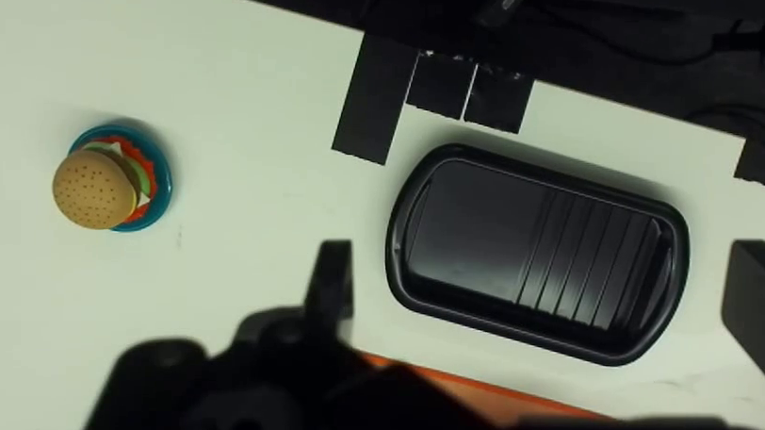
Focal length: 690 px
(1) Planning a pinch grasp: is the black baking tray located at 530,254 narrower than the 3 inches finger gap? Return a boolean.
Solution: False
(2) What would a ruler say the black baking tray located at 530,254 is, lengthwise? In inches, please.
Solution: 10.3 inches.
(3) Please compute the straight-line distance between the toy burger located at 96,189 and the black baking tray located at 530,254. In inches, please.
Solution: 14.8 inches.
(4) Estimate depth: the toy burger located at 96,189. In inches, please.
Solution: 22.5 inches.
